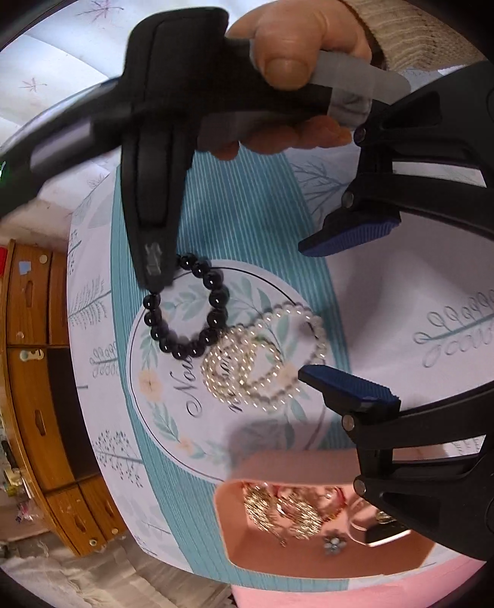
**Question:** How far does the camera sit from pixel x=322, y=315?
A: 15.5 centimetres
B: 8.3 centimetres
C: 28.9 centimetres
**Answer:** A

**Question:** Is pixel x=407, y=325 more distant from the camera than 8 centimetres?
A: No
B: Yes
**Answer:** B

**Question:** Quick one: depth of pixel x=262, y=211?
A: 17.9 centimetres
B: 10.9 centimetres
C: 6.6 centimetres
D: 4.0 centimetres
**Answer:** A

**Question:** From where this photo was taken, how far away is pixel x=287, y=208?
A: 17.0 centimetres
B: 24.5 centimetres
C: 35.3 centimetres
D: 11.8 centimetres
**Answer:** A

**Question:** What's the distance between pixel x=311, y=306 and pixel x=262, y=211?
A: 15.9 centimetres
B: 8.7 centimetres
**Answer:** B

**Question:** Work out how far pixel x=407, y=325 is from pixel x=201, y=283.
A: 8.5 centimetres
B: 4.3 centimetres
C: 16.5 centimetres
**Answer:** C

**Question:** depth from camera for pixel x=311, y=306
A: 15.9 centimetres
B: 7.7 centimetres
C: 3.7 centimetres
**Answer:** A

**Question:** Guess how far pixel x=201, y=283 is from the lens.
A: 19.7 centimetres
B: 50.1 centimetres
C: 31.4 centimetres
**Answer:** A

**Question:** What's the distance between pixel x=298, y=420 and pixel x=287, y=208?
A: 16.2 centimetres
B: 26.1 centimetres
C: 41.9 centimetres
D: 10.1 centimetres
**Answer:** A

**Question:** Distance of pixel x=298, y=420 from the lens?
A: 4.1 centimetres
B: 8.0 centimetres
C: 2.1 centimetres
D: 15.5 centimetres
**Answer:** D

